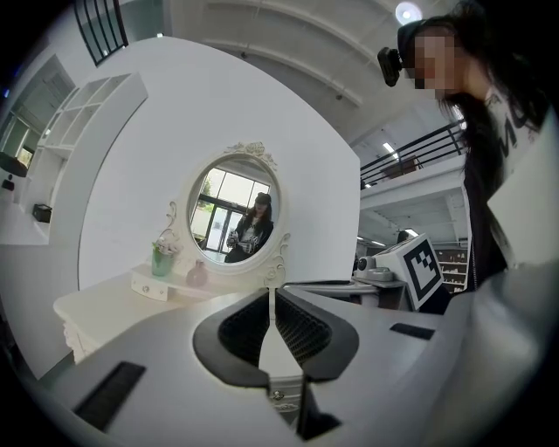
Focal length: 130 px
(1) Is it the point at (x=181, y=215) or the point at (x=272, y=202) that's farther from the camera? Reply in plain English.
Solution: Farther: the point at (x=272, y=202)
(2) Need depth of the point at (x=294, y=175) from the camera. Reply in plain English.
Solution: Maybe 747 mm.
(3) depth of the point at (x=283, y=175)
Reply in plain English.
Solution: Close to 715 mm.
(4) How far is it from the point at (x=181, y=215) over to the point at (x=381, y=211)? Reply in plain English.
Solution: That's roughly 3956 mm.
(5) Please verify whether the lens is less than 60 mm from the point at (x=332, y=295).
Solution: no
